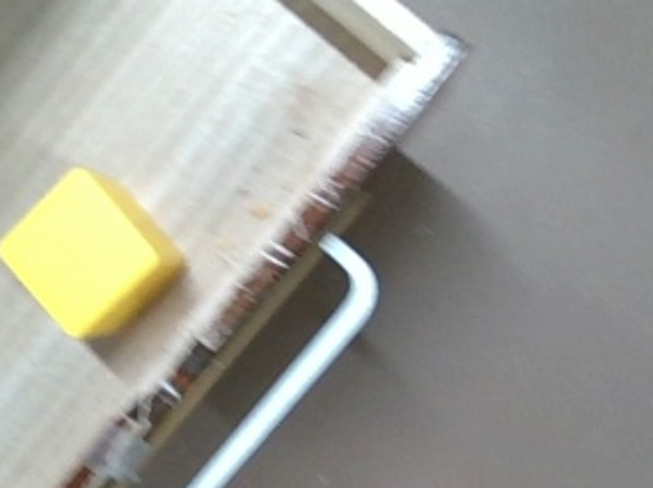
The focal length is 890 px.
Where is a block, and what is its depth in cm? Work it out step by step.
Location: (88, 250)
Edges: (37, 203), (144, 310)
Apparent span = sqrt((144 - 37)**2 + (310 - 203)**2) = 151 px
Real span ~ 6.0 cm
Depth = focal length * real span / apparent span = 890 * 6.0 / 151 = 35.4 cm
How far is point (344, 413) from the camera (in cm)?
50.1
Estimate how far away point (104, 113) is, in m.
0.391
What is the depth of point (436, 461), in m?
0.493
